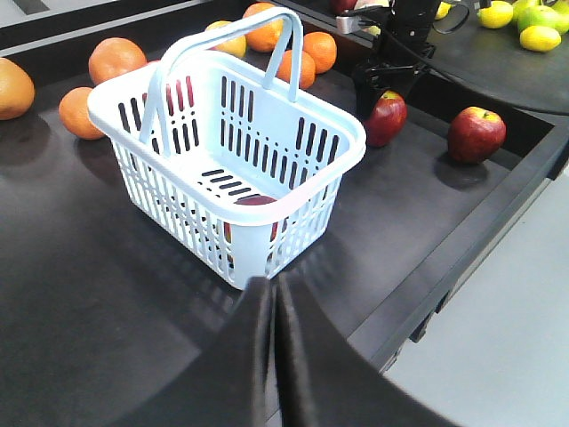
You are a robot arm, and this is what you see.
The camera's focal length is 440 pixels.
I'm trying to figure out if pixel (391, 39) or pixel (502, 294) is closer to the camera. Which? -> pixel (391, 39)
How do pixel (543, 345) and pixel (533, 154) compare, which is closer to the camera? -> pixel (533, 154)
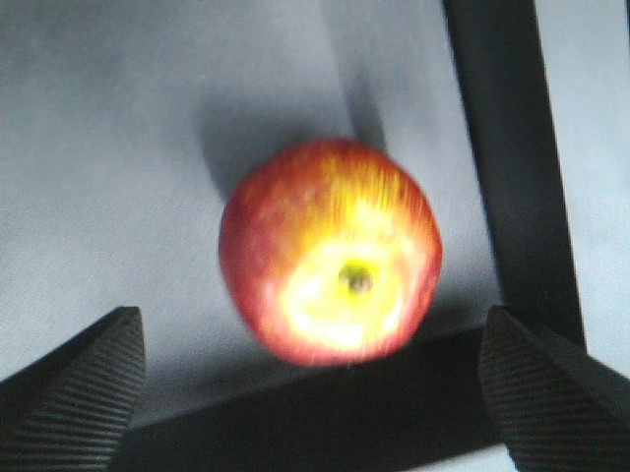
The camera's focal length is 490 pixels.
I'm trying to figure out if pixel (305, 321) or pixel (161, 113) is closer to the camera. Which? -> pixel (305, 321)
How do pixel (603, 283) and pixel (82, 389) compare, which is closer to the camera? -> pixel (82, 389)
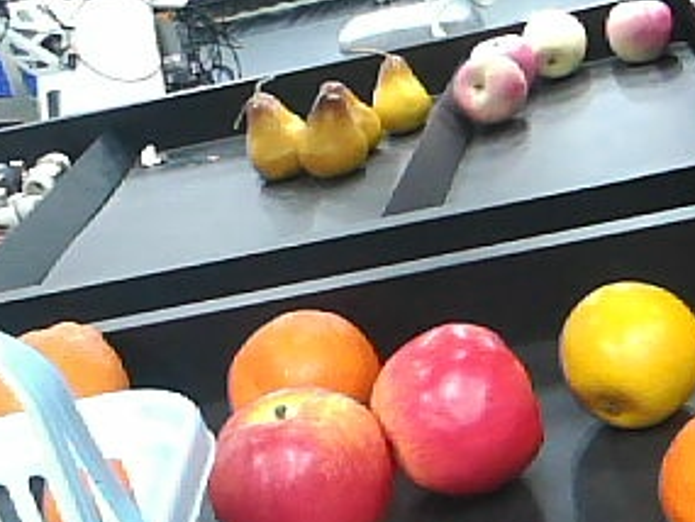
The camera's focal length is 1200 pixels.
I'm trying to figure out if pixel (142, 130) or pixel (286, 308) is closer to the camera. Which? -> pixel (286, 308)
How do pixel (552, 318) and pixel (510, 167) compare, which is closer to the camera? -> pixel (552, 318)
